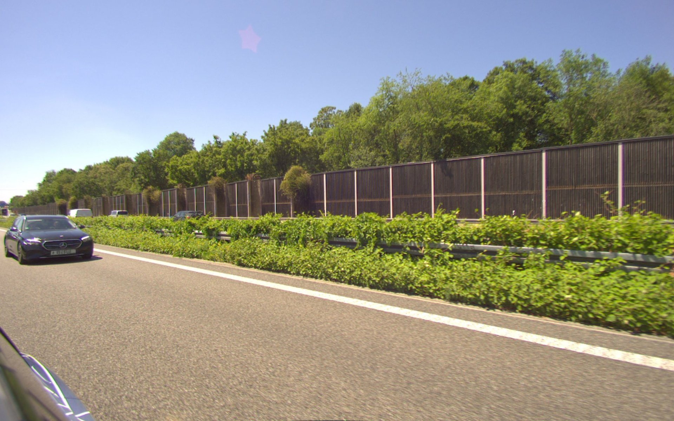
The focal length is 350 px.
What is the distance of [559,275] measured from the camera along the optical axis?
5692 mm

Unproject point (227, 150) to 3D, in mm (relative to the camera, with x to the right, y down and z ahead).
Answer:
(-14672, -8019, 49231)

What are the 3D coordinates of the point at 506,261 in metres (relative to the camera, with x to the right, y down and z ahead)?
(3.30, 0.96, 6.61)

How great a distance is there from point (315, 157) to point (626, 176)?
30762mm

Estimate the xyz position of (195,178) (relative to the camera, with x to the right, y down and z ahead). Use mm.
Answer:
(-24830, -5571, 63874)

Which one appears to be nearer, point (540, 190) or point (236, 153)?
point (540, 190)

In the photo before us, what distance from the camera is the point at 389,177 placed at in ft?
104

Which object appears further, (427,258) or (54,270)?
(54,270)

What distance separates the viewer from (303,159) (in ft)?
138

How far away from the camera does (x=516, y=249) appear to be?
612 centimetres

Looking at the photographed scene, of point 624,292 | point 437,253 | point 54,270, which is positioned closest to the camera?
point 624,292

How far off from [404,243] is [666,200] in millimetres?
21097

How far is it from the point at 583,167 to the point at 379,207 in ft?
51.0

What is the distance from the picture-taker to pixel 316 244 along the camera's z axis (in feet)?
31.4

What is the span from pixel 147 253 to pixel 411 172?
72.4 feet

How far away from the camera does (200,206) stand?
5413cm

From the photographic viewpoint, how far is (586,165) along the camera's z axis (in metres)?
22.1

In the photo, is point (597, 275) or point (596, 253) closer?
point (597, 275)

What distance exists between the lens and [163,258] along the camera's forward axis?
38.8 feet

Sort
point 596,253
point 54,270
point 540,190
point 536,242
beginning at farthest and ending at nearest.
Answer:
1. point 540,190
2. point 54,270
3. point 536,242
4. point 596,253

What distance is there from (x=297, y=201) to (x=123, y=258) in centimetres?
2685

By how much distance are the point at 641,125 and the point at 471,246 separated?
104ft

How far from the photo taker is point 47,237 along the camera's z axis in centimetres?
1371
